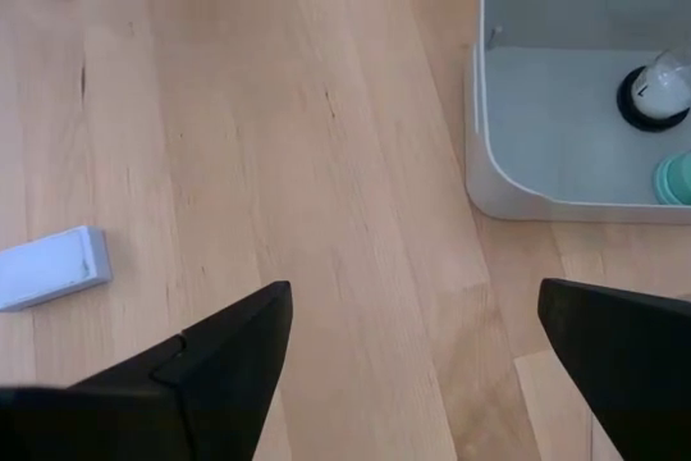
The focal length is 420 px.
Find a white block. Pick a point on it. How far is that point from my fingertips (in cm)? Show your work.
Where the fingertips would meet: pixel (422, 301), depth ≈ 10.9 cm
White block: pixel (47, 268), depth ≈ 24.6 cm
Forward = object depth − fingertip depth = 24.6 − 10.9 = 13.7 cm
Right of the fingertips ≈ -20.9 cm
Down from the fingertips ≈ 0.4 cm
Straight-line distance = √(forward² + right² + down²) = √(13.7² + (-20.9)² + 0.4²) = 25.0 cm
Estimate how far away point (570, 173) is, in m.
0.274
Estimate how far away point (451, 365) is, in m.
0.251
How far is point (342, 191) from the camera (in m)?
0.273
